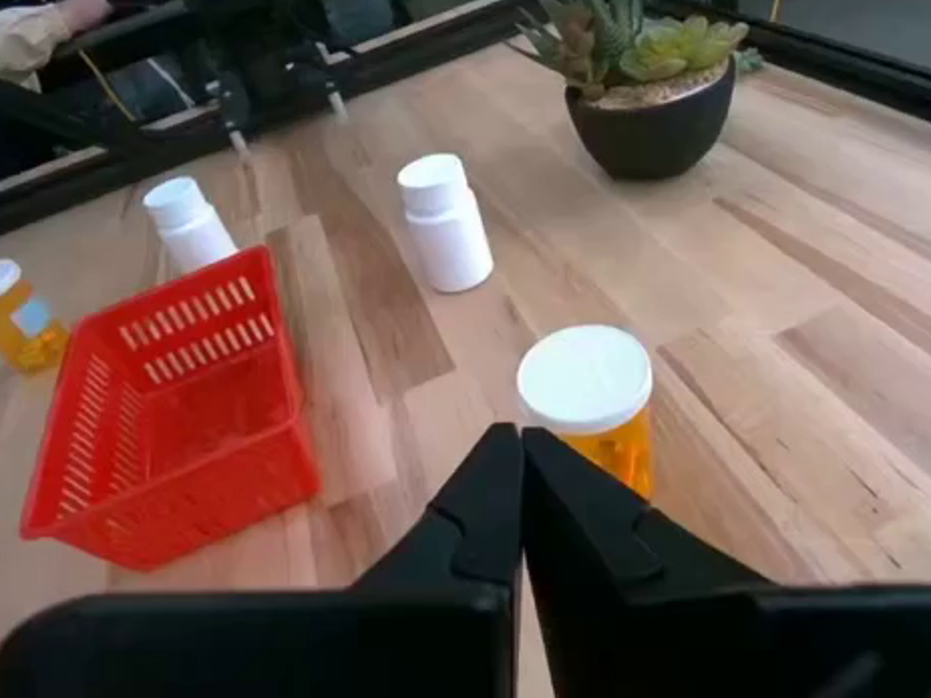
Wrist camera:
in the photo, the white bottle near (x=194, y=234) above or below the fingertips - Above
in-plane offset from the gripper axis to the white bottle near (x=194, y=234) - Left: 18.9 cm, then down: 3.1 cm
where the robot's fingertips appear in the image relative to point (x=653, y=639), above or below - Above
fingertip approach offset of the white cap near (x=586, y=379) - 10.2 cm
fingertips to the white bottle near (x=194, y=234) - 38.1 cm
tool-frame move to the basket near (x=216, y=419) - Left: 14.4 cm, then down: 10.8 cm, then forward: 21.5 cm
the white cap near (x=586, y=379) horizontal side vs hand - Right
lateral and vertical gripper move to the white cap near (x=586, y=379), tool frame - Right: 2.9 cm, then down: 3.3 cm
